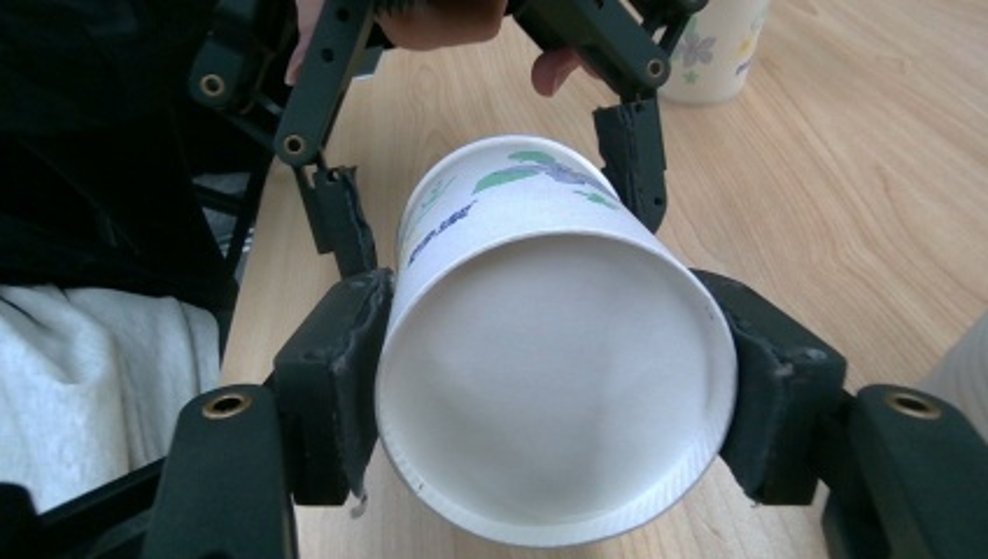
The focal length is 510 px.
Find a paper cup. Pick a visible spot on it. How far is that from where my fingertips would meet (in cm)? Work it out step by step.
Where the fingertips would meet: pixel (533, 308), depth ≈ 11.2 cm
Paper cup: pixel (558, 371), depth ≈ 7.4 cm
Ahead = object depth − fingertip depth = 7.4 − 11.2 = -3.8 cm
Right of the fingertips ≈ 0.1 cm
Down from the fingertips ≈ 0.7 cm
Distance = √(ahead² + right² + down²) = √((-3.8)² + 0.1² + 0.7²) = 3.9 cm
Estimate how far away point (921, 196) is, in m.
0.24
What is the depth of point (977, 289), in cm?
20.4
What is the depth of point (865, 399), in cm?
6.5
